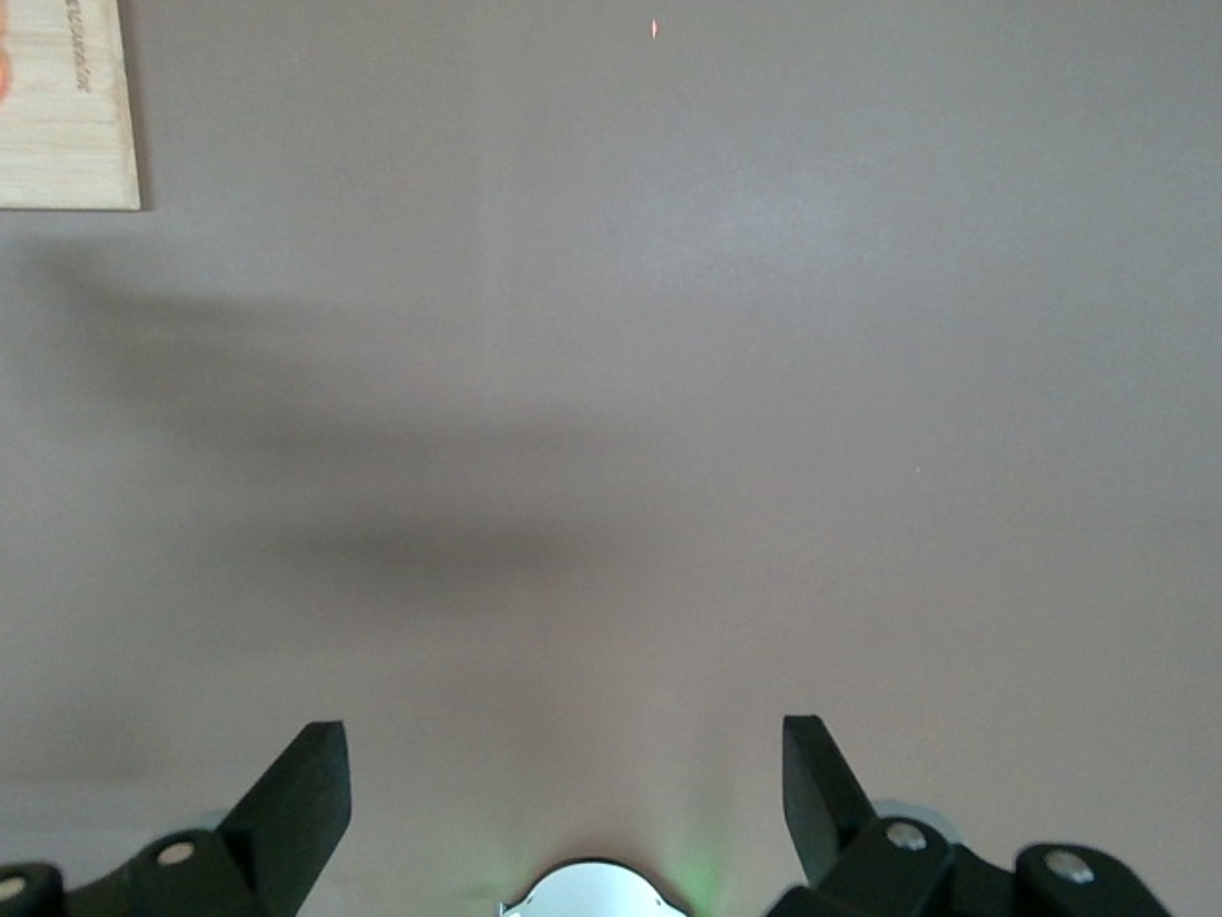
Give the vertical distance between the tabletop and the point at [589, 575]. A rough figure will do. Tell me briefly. It's 0 cm up.
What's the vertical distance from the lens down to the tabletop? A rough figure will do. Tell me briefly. The camera is at 62 cm.
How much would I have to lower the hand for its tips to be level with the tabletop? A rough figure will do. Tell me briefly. I'd estimate 47 cm.
